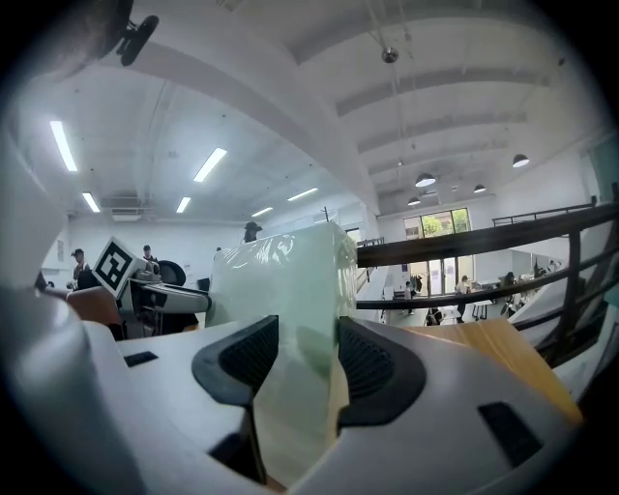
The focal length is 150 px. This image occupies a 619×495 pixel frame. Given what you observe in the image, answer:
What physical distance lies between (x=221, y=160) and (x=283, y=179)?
7.881 ft

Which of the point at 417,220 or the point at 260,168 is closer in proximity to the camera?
the point at 260,168

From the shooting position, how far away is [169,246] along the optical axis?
445.5 cm

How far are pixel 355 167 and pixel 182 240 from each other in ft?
21.850

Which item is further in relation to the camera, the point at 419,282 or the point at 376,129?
the point at 419,282

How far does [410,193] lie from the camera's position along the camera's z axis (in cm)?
608.5

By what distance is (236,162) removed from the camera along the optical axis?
12.042 ft

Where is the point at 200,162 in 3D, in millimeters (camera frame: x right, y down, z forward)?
(-2860, -2296, 3161)

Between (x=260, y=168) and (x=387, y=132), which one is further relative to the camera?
(x=260, y=168)

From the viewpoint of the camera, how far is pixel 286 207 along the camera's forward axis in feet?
23.542

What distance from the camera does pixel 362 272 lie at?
272.7cm

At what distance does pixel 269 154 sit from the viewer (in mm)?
3666

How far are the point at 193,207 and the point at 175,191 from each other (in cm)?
143.9

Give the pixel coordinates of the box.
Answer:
(281,300)

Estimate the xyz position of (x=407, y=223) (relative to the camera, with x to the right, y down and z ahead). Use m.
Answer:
(5.151, -1.186, 6.521)

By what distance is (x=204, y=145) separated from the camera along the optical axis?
2611 millimetres

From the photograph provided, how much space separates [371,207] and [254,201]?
533.7cm

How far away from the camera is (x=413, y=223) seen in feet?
20.915
